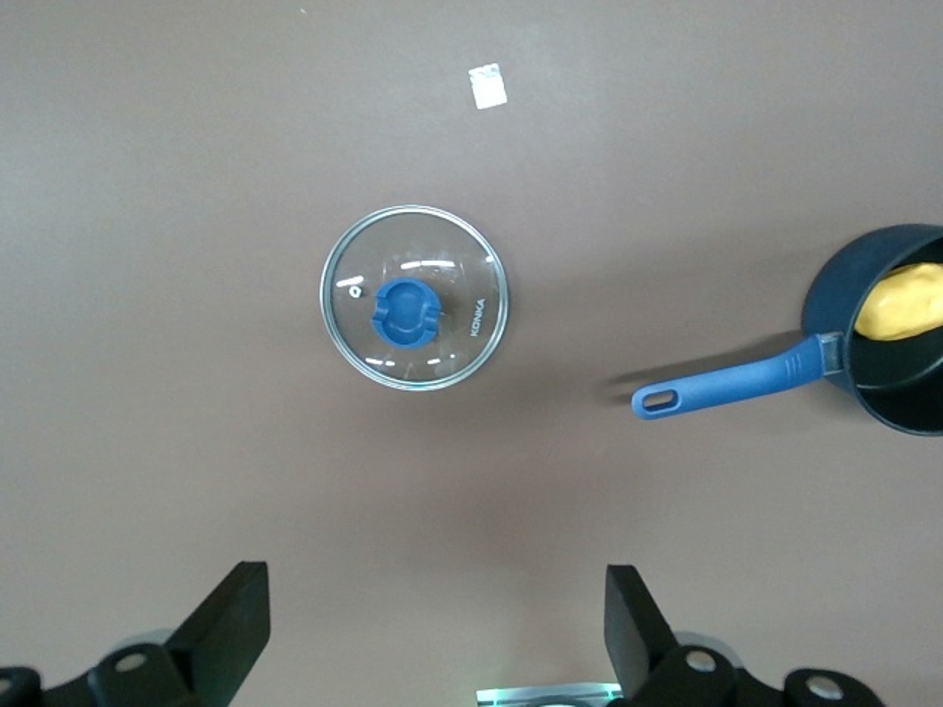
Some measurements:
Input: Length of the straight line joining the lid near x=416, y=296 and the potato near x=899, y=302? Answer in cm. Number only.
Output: 41.1
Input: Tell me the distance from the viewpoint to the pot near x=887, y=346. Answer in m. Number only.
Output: 0.526
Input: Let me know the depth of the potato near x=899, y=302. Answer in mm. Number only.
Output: 482
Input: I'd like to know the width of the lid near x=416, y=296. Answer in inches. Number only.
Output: 6.7
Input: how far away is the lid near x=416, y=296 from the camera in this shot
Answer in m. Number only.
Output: 0.480
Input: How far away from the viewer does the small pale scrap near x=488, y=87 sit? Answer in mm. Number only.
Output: 475
